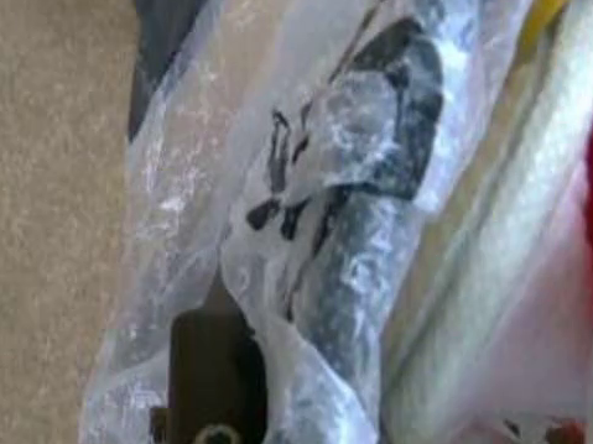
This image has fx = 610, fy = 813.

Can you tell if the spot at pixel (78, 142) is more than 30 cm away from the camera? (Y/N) Y.
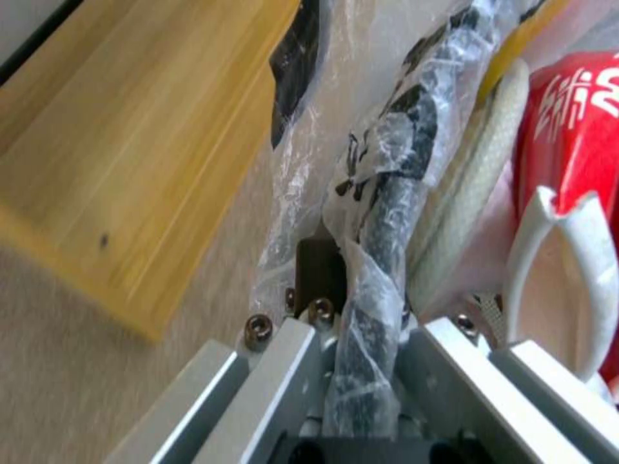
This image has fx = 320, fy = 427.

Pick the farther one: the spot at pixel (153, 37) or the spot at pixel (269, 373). the spot at pixel (153, 37)
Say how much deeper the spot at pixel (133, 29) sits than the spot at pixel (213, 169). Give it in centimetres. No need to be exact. Around 10 cm, I think.
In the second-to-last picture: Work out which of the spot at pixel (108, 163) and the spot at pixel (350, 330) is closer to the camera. Should be the spot at pixel (350, 330).
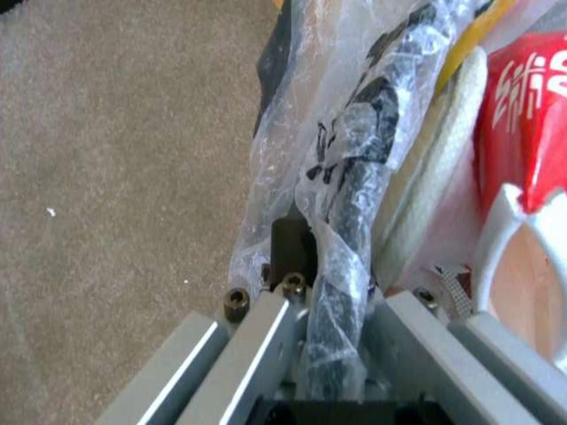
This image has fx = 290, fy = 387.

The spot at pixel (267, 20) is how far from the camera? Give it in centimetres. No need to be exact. I'd estimate 51 cm.
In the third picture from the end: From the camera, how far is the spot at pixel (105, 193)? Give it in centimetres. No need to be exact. 44 cm from the camera.
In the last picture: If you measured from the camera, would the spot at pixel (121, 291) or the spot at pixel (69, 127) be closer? The spot at pixel (121, 291) is closer.
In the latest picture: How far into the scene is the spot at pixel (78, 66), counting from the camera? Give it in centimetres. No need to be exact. 47 cm.
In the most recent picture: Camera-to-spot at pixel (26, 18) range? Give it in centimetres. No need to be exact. About 50 cm.
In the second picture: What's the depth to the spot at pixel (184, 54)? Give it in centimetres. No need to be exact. It's roughly 52 cm from the lens.
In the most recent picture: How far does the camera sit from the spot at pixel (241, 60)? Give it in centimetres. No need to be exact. It's about 48 cm away.
